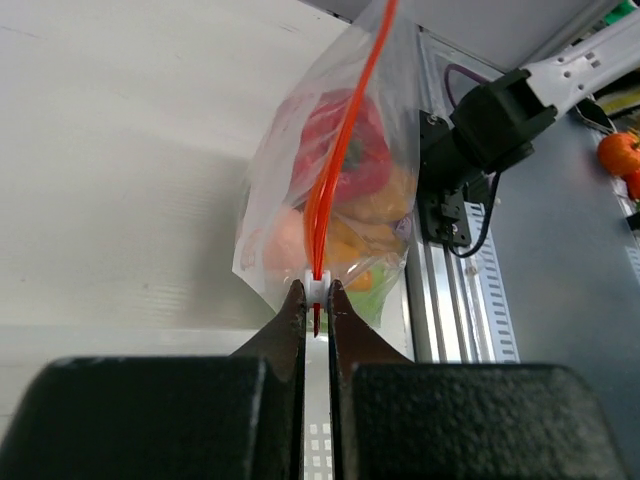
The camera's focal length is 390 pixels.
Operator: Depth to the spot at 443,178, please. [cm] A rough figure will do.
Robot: 47 centimetres
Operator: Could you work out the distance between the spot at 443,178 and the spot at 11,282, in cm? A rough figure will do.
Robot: 42 centimetres
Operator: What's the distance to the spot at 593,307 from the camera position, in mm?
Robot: 551 millimetres
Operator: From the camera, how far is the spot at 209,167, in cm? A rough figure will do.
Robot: 37 centimetres
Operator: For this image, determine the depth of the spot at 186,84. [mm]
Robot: 392 millimetres
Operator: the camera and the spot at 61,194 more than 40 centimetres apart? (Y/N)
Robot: N
